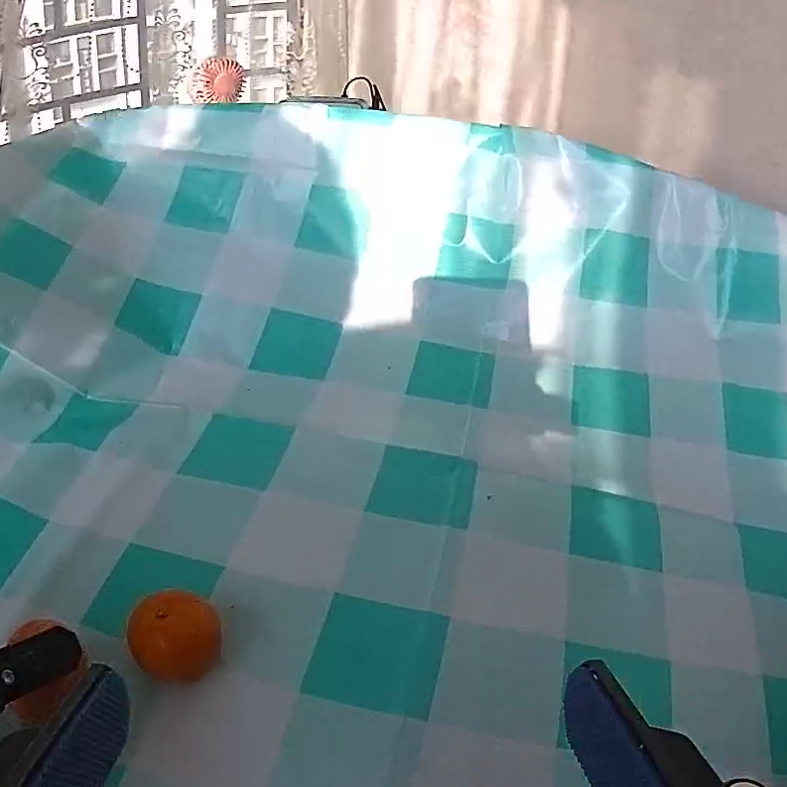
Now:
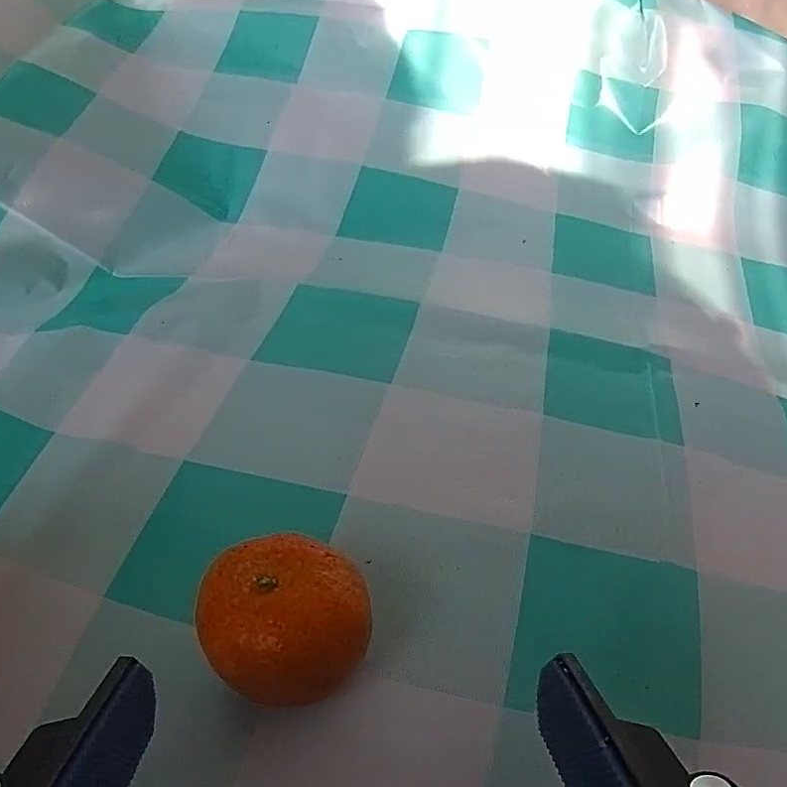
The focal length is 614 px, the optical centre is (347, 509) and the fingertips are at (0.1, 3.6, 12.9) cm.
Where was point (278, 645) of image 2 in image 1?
[166, 646]
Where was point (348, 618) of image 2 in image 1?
[205, 634]
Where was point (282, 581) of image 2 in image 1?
[170, 613]
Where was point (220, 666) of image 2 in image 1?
[139, 659]
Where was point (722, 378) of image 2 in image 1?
[522, 474]
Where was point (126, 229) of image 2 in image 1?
[96, 363]
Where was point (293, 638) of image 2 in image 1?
[174, 643]
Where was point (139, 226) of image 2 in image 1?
[106, 361]
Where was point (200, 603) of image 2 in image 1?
[129, 627]
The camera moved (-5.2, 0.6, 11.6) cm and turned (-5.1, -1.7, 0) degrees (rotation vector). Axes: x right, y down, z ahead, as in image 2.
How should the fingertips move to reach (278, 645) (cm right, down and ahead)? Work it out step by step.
Same point in image 1: (166, 646)
Lens distortion: too large to triangulate
Depth: about 12.5 cm
Right of the camera = (x - centre x) * depth / focal length = (278 - 347) * 12.5 / 614 = -1.4 cm
Down from the camera = (y - centre y) * depth / focal length = (645 - 509) * 12.5 / 614 = 2.8 cm
Offset = (right, down, depth) - fingertips = (-1.4, 2.8, 12.5) - (0.1, 3.6, 12.9) = (-1.5, -0.8, -0.4) cm
Between the fingers? yes
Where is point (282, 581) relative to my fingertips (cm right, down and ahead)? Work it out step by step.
Same point in image 1: (170, 613)
Lens distortion: too large to triangulate
Depth: about 13.2 cm
Right of the camera = (x - centre x) * depth / focal length = (282 - 347) * 13.2 / 614 = -1.4 cm
Down from the camera = (y - centre y) * depth / focal length = (581 - 509) * 13.2 / 614 = 1.5 cm
Offset = (right, down, depth) - fingertips = (-1.4, 1.5, 13.2) - (0.1, 3.6, 12.9) = (-1.5, -2.1, 0.3) cm
Between the fingers? no
